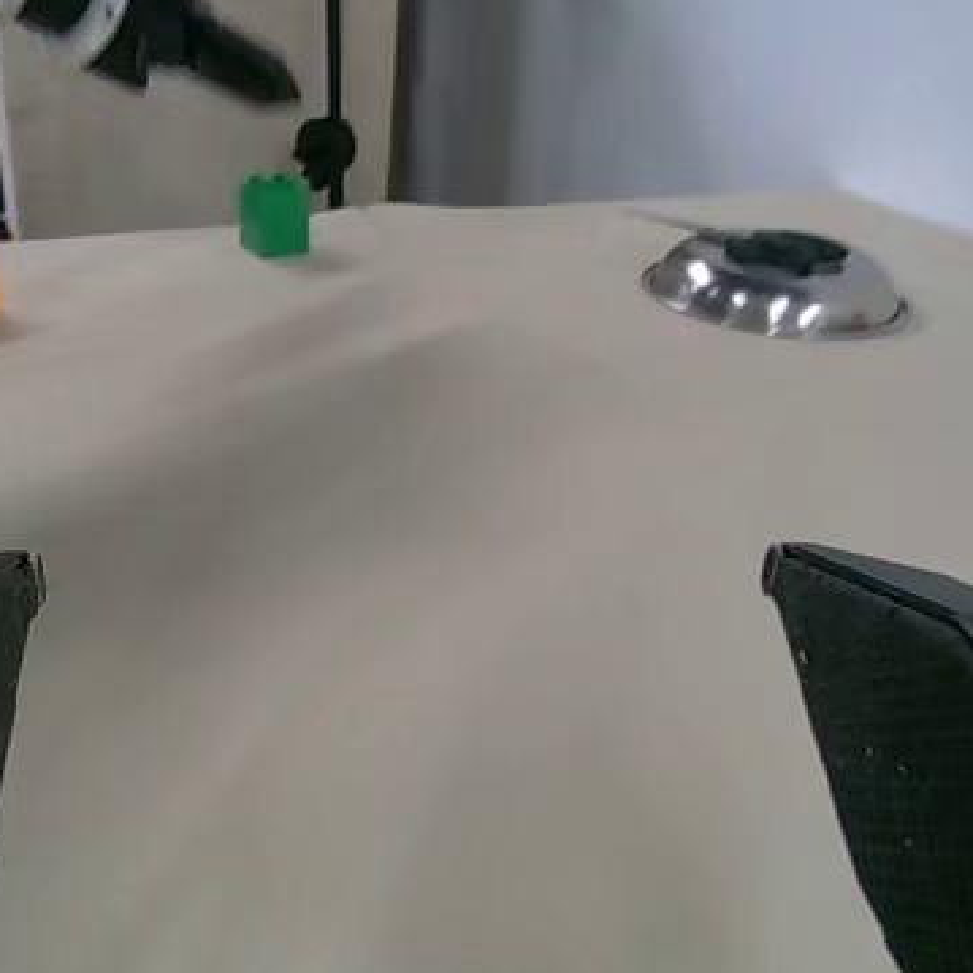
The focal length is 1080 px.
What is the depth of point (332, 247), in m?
0.65
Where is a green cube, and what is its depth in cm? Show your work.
Location: (275, 199)
Opposite edges: (276, 174), (276, 256)
Size in the image = 256 − 174 = 82 px
True size ≈ 4.6 cm
Distance = focal length × true size ÷ size in the image = 1080 × 4.6 ÷ 82 = 60.6 cm
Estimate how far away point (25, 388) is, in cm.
45.4
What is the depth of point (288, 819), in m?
0.24
